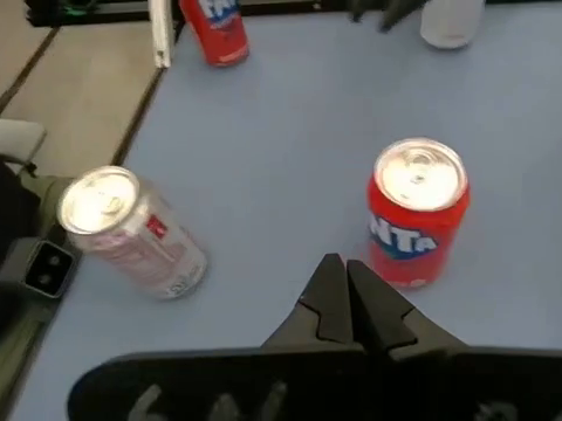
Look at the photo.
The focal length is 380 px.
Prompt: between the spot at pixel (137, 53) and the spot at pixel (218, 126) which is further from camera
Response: That's the spot at pixel (137, 53).

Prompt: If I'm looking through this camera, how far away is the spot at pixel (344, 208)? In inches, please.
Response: Estimated at 15 in.

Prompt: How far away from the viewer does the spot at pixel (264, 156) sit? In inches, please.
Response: Around 17 in.

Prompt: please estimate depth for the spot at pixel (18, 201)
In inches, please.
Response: Estimated at 18 in.

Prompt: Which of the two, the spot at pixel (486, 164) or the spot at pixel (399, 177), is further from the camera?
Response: The spot at pixel (486, 164) is more distant.

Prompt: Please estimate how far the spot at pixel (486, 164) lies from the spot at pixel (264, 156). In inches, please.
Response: Estimated: 9 in.

